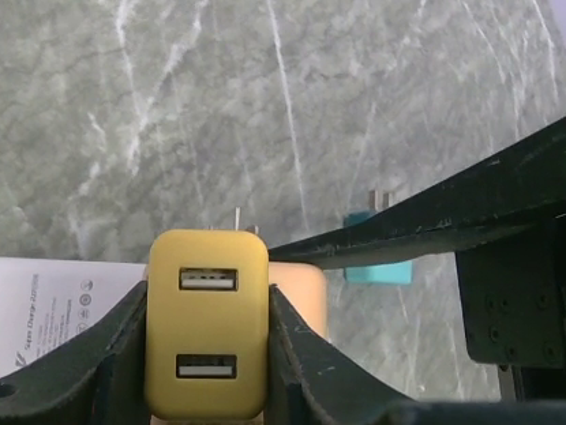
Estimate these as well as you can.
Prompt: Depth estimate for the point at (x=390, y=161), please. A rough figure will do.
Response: Maybe 40 cm.

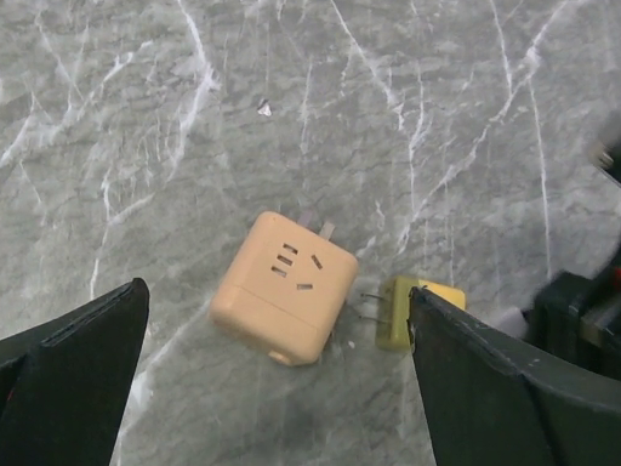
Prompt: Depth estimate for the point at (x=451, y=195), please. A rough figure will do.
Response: Maybe 33 cm.

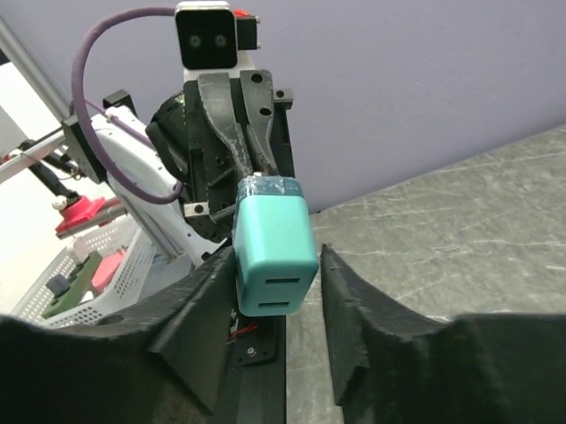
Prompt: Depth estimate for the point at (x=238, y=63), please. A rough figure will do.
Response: Maybe 27 cm.

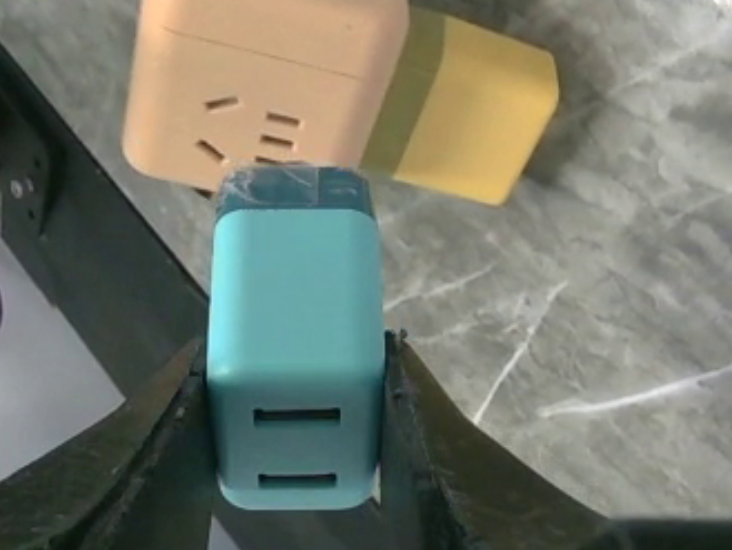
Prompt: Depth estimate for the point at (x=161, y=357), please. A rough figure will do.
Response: Maybe 45 cm.

